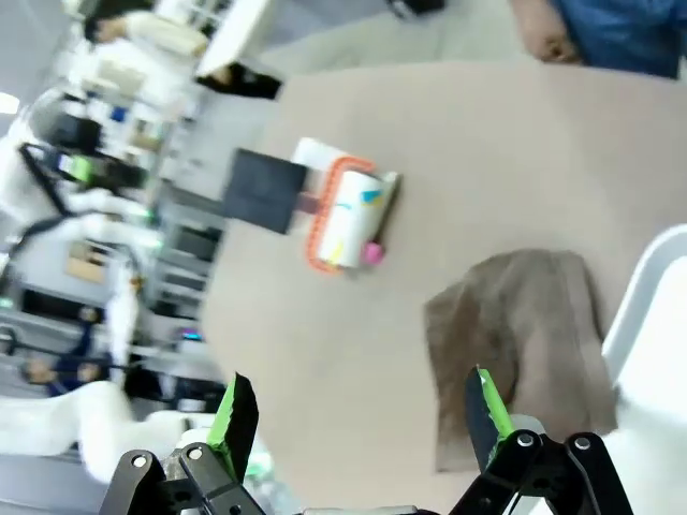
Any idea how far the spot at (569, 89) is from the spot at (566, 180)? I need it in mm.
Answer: Just about 93 millimetres.
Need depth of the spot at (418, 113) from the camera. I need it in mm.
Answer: The camera is 443 millimetres from the spot at (418, 113).
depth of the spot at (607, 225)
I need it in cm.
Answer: The camera is 25.1 centimetres from the spot at (607, 225).
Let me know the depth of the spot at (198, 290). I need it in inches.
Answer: Roughly 84.9 inches from the viewpoint.
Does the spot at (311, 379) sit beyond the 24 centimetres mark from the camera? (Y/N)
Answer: Y
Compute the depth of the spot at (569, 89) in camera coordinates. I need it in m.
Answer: Roughly 0.292 metres.
